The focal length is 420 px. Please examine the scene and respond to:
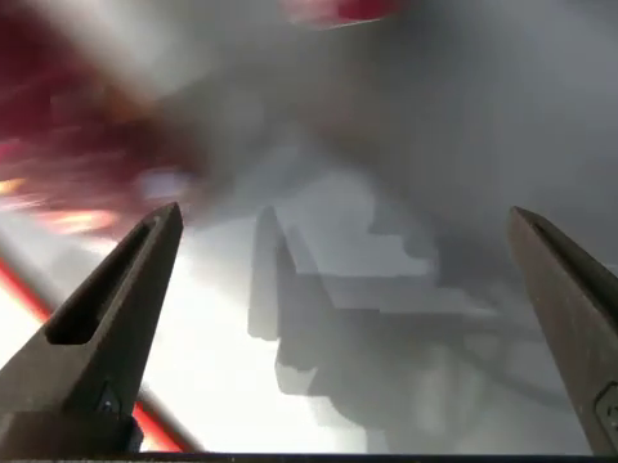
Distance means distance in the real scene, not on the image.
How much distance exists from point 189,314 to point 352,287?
8.2cm

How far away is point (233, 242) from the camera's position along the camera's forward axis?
0.220 m

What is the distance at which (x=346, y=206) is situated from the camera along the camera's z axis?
0.737 ft

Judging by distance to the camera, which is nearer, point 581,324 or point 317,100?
point 581,324

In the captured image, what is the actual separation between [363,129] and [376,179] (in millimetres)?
28

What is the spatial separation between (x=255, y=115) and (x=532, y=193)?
153 mm

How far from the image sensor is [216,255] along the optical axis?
0.218m

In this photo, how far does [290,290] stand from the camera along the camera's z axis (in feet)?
0.701

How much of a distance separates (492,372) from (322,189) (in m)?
0.125

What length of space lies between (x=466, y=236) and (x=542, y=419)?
9.4 centimetres

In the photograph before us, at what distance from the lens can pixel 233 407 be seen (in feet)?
0.649

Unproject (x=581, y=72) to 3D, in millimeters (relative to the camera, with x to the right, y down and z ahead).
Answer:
(145, -85, 219)

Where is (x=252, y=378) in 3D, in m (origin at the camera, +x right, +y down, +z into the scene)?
(-0.027, 0.071, 0.201)

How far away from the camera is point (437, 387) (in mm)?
199

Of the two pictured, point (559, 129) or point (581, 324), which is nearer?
point (581, 324)

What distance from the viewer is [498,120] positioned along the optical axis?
8.66 inches

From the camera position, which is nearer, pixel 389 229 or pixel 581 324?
pixel 581 324

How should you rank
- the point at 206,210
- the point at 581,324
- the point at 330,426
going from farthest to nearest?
1. the point at 206,210
2. the point at 330,426
3. the point at 581,324

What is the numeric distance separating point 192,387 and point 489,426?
141 millimetres

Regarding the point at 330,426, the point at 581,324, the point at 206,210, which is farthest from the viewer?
the point at 206,210

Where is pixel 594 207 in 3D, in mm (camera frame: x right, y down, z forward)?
(144, -12, 208)

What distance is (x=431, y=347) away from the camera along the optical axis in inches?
8.05

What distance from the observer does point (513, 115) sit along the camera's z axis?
21.9 cm
